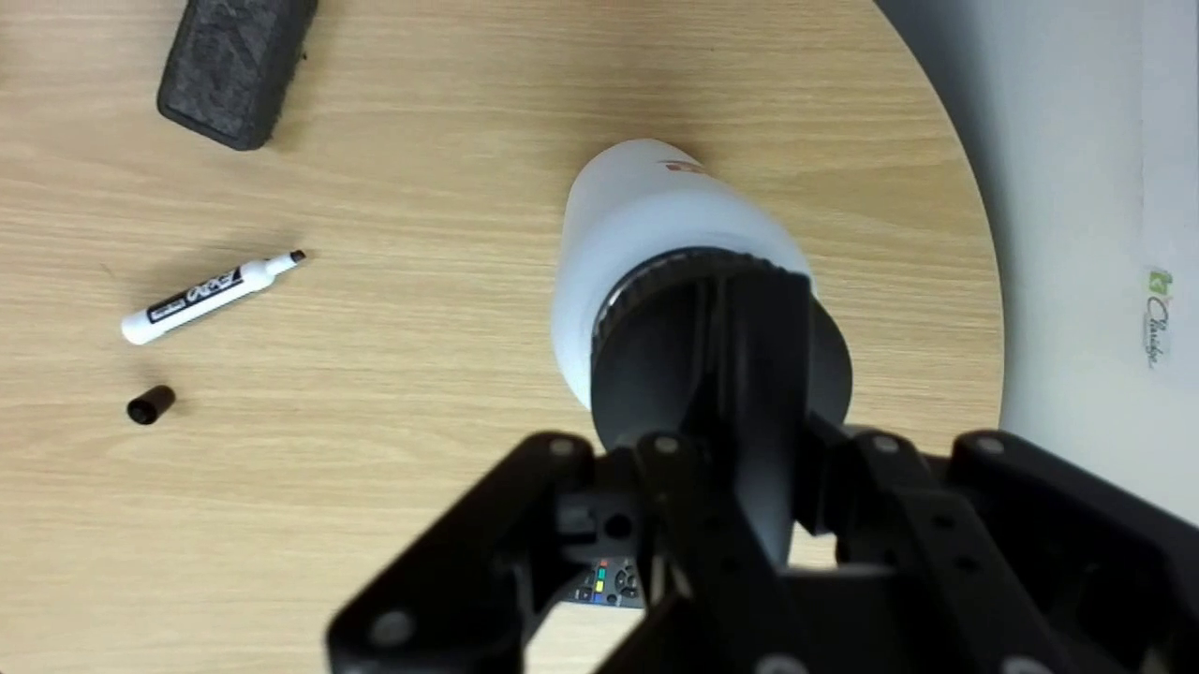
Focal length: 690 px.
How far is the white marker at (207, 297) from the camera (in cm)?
42.0
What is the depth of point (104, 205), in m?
0.40
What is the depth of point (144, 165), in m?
0.40
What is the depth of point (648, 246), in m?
0.20
